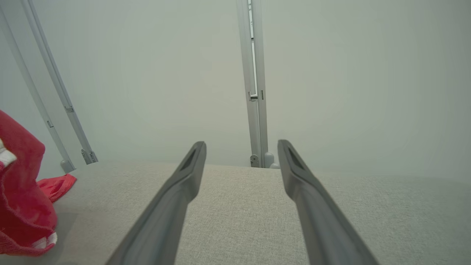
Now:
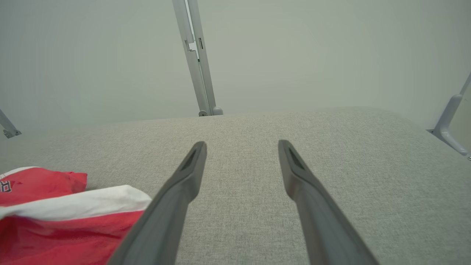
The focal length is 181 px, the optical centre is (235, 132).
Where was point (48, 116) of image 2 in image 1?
[119, 144]
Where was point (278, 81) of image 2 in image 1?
[337, 136]
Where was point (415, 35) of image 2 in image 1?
out of view
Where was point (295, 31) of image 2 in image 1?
[360, 90]
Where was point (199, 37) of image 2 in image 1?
[261, 89]
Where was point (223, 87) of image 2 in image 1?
[278, 136]
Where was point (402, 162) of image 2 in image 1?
out of view
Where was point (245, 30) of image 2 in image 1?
[306, 87]
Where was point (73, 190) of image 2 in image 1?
hidden
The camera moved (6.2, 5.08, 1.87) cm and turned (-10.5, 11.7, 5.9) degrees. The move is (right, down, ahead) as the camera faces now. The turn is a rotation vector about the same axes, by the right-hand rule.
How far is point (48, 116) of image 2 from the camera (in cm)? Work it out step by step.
In image 1: (119, 144)
Lens distortion: too large to triangulate
Depth: about 80.1 cm
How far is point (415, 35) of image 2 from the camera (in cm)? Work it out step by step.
In image 1: out of view, so can't triangulate
Depth: about 55.3 cm
